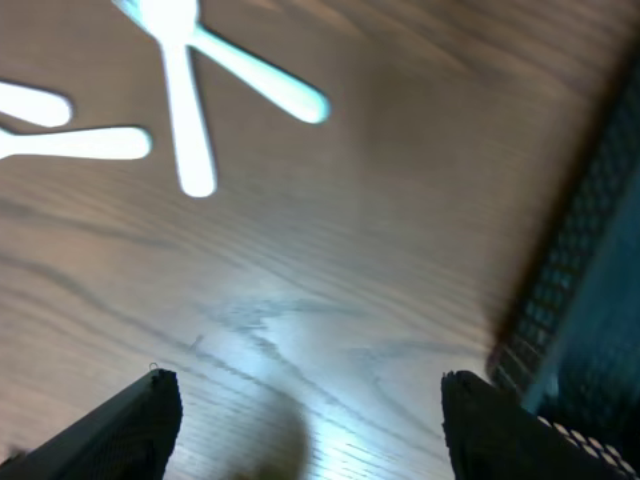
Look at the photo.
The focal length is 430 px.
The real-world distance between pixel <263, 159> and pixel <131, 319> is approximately 16 centimeters.
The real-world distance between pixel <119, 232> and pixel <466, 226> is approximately 25 centimeters.
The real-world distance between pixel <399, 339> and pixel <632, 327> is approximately 16 centimeters.
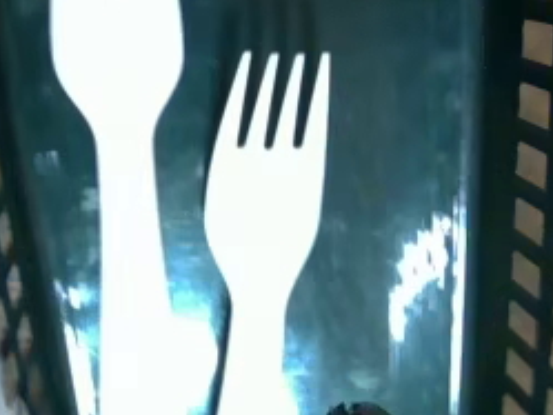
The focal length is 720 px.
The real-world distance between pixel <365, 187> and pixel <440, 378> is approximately 6 centimeters.
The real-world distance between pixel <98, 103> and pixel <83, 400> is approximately 8 centimeters.
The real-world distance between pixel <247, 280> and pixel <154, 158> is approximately 4 centimeters.
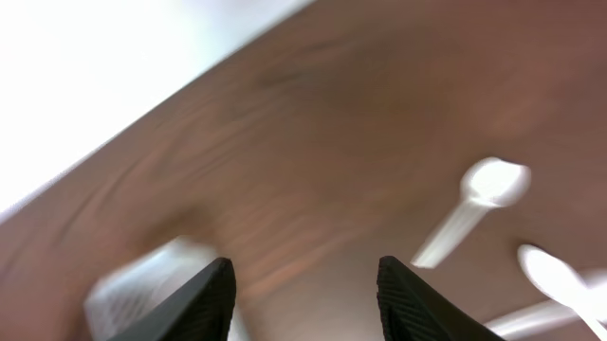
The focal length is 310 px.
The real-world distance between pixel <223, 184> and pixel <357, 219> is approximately 20 centimeters.
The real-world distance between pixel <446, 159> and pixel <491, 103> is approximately 10 centimeters.
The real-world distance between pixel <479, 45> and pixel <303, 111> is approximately 26 centimeters.
